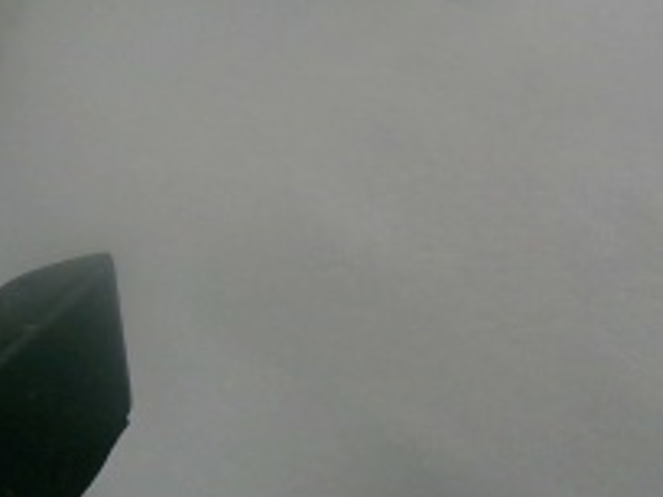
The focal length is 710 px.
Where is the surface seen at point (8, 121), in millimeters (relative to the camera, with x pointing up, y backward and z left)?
(43, -247, 108)

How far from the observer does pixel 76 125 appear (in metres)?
0.243

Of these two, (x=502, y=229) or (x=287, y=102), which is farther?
(x=287, y=102)

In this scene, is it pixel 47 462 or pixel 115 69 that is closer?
pixel 47 462

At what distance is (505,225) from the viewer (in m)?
0.204

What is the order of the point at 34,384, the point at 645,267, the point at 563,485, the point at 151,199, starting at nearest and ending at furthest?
1. the point at 34,384
2. the point at 563,485
3. the point at 645,267
4. the point at 151,199

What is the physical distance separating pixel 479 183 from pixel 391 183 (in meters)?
0.027

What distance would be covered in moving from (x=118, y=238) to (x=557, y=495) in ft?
0.475

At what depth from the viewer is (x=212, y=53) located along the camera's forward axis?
0.818 ft

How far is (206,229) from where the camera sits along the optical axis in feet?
0.714

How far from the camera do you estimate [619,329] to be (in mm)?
185

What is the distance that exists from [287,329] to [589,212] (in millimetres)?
94

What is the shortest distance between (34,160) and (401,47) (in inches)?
4.97

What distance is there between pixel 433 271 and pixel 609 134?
72mm

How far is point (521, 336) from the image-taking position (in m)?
0.189

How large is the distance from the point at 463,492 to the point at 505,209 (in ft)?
0.268

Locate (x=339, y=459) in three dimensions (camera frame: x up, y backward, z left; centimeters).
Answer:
(-5.4, -18.1, -0.2)

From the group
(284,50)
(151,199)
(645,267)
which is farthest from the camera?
(284,50)

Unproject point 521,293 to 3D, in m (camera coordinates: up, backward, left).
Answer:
(-0.013, -0.194, -0.053)

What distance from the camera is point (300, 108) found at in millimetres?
233

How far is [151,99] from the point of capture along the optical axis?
0.799ft

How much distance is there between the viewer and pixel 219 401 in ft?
0.634
